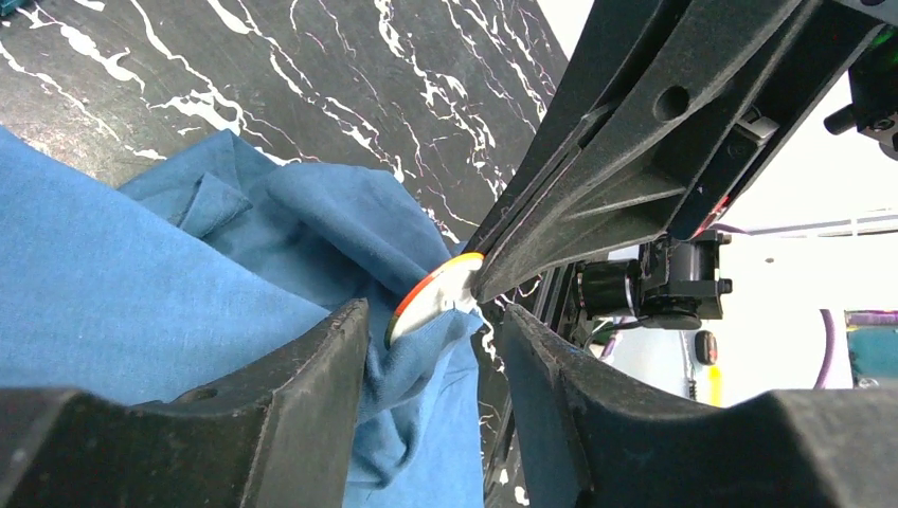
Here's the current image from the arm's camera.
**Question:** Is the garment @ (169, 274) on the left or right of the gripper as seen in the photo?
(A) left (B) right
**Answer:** (A)

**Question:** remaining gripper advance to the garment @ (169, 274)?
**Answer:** 13 millimetres.

